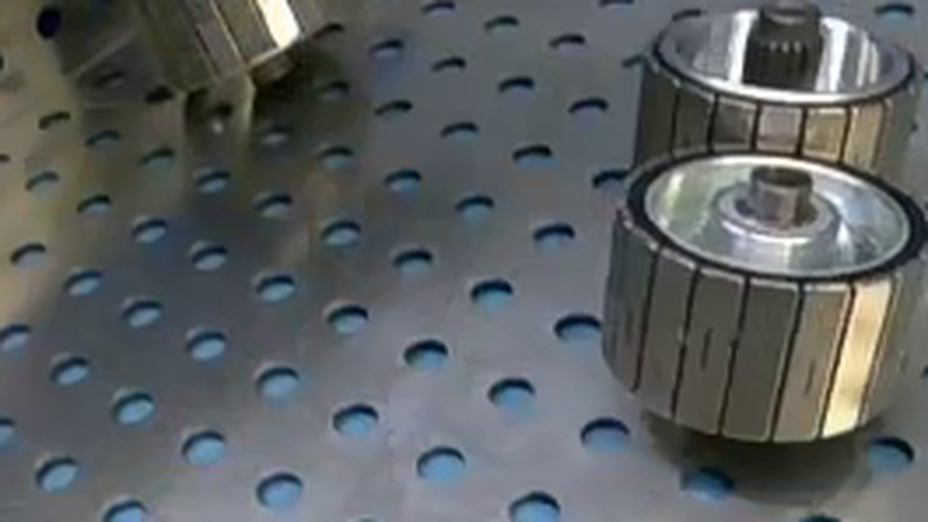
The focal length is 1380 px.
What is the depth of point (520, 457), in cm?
17.7
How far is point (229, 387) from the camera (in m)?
0.198
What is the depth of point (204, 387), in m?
0.199
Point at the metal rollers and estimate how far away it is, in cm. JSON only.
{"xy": [765, 289], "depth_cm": 14.8}
